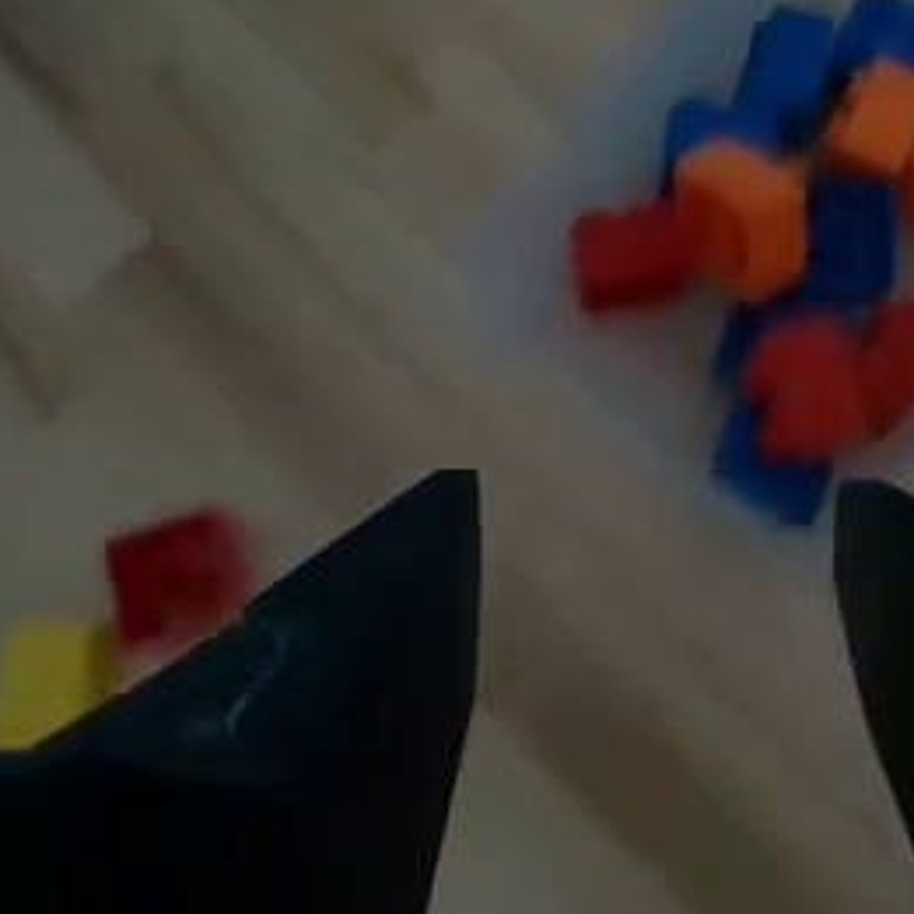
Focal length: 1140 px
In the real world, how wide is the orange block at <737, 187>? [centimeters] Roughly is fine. about 3 cm
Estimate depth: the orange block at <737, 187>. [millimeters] about 310 mm
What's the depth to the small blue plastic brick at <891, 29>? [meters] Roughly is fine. about 0.35 m
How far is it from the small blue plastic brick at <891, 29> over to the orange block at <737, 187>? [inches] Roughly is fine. about 3 in
